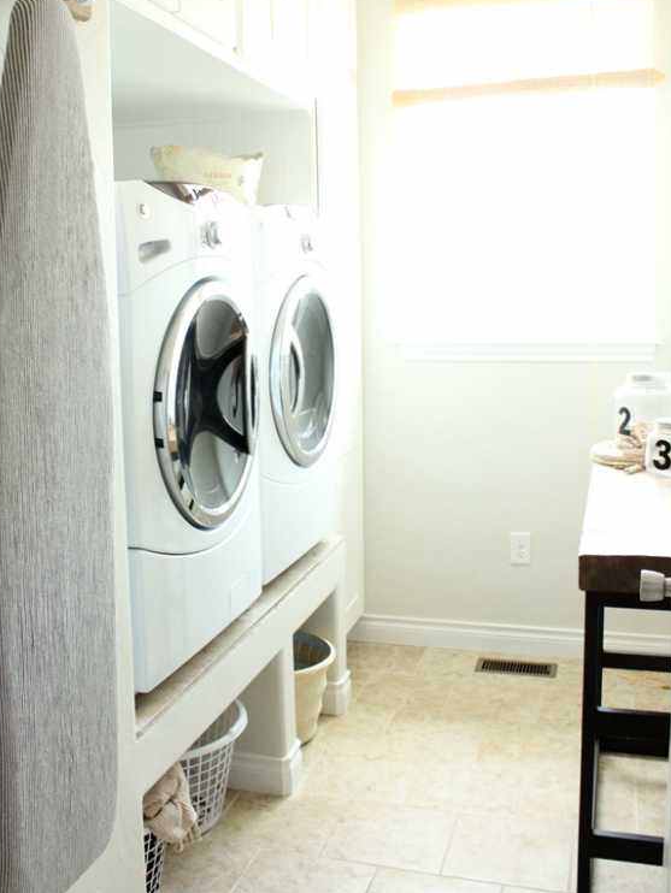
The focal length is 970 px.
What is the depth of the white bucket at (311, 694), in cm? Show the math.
Endpoints: (306, 633), (306, 743)
Actual size ≈ 29.8 cm
Size in pixels = 743 - 633 = 110 px
Depth = focal length · actual size / size in pixels = 970 · 29.8 / 110 = 262.8 cm
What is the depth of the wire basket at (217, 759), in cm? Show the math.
Endpoints: (238, 700), (200, 832)
Actual size ≈ 31.3 cm
Size in pixels = √((238 - 200)² + (832 - 700)²) = 137 px
Depth = focal length · actual size / size in pixels = 970 · 31.3 / 137 = 221.6 cm
